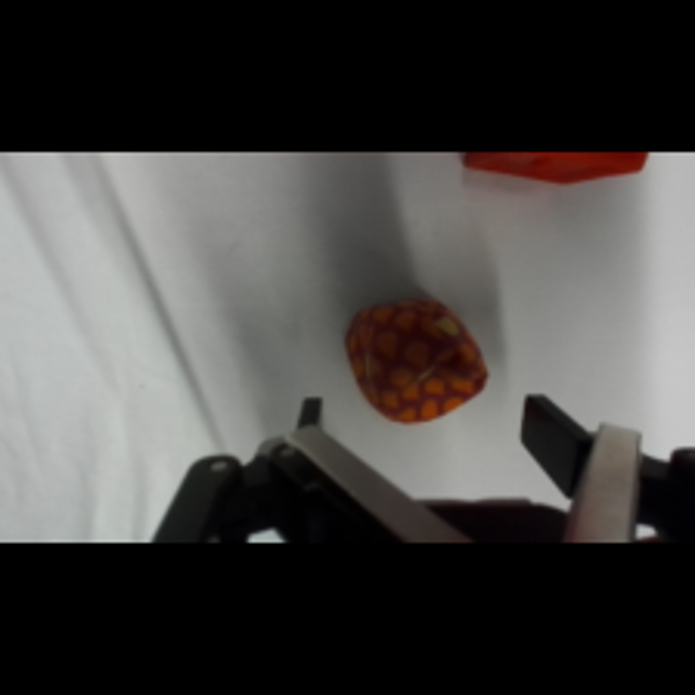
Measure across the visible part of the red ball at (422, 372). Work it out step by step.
Real span ~ 6.6 cm
Endpoints: (389, 306), (443, 415)
Apparent span = sqrt((443 - 389)**2 + (415 - 306)**2) = 122 px
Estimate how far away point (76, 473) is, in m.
0.238
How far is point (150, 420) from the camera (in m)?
0.228
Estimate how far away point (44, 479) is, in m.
0.239
